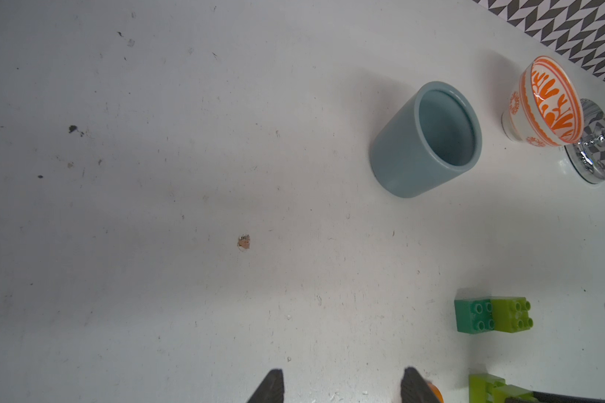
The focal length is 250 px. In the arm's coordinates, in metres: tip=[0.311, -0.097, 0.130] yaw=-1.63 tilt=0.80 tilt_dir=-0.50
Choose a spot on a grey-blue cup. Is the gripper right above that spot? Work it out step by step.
Grey-blue cup: pixel (395, 157)
Where the gripper would land: (273, 334)
Offset right in the image ≈ 0.094 m
Offset up in the image ≈ 0.144 m
Image right, in the arm's axes = (cos(yaw), sin(yaw)) = (cos(-1.63), sin(-1.63)) = (-0.059, -0.998)
Image up, in the arm's axes = (-sin(yaw), cos(yaw)) = (0.998, -0.059)
Move = offset right × image right + offset up × image up = 0.094 × (-0.059, -0.998) + 0.144 × (0.998, -0.059) = (0.138, -0.102) m
Target = tip + move = (0.311, -0.097) + (0.138, -0.102) = (0.449, -0.199) m
Length of the move = √(0.138² + (-0.102)²) = 0.172 m
Lined up (within 0.02 m)? 0.172 ≥ 0.02, so no
